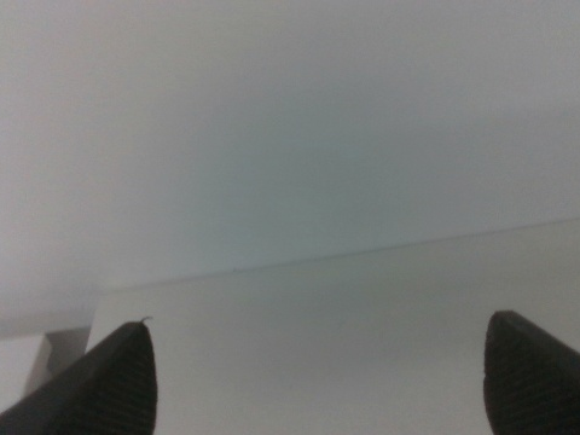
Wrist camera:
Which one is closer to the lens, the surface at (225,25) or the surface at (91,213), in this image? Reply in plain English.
The surface at (225,25).
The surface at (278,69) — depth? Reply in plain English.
57.0 cm or so.
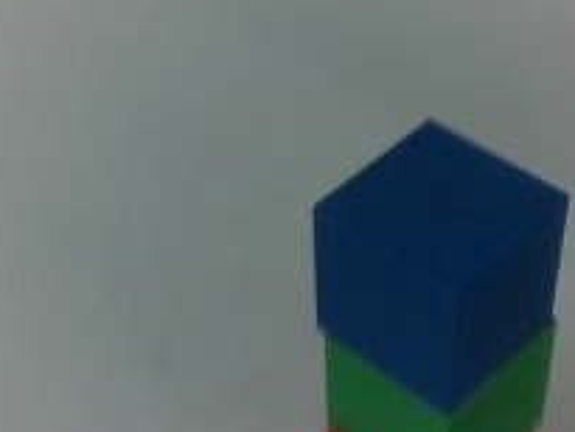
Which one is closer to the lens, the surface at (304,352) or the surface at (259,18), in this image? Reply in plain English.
The surface at (304,352).
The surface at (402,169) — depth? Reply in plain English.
35.5 cm or so.
